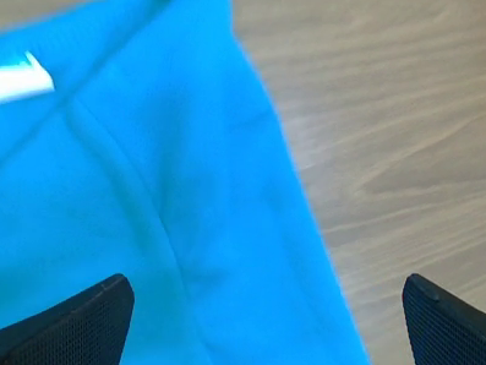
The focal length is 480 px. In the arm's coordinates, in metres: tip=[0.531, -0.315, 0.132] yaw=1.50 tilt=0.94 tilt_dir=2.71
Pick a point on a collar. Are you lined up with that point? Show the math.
Collar: pixel (109, 16)
Going straight down, the gripper lands at: (184, 259)
Gap right in the picture ≈ -0.035 m
Gap up in the picture ≈ 0.112 m
Picture right, in the arm's axes = (cos(yaw), sin(yaw)) = (cos(1.50), sin(1.50)) = (0.071, 0.997)
Picture up, in the arm's axes = (-sin(yaw), cos(yaw)) = (-0.997, 0.071)
Move = gap right * picture right + gap up * picture up = -0.035 * (0.071, 0.997) + 0.112 * (-0.997, 0.071) = (-0.114, -0.027) m
Target = tip + move = (0.531, -0.315) + (-0.114, -0.027) = (0.417, -0.342) m
Distance to move = sqrt((-0.114)^2 + (-0.027)^2) = 0.117 m
Lined up (within 0.02 m)? 0.117 >= 0.02, so no
